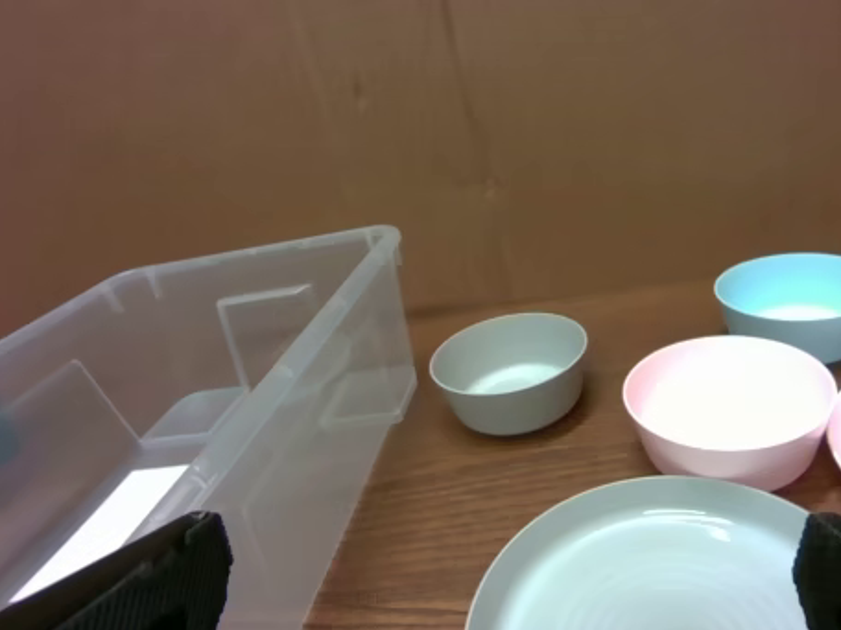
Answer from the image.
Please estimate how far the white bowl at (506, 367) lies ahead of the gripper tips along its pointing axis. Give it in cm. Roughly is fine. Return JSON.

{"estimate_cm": 38}

